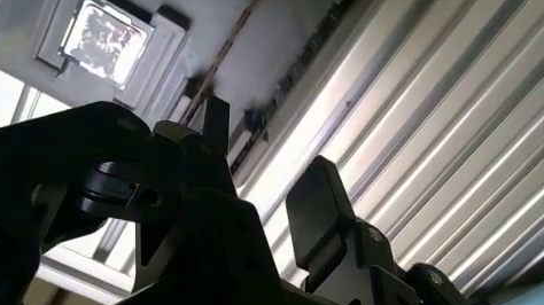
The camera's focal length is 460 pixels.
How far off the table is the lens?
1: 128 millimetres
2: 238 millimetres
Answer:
2: 238 millimetres
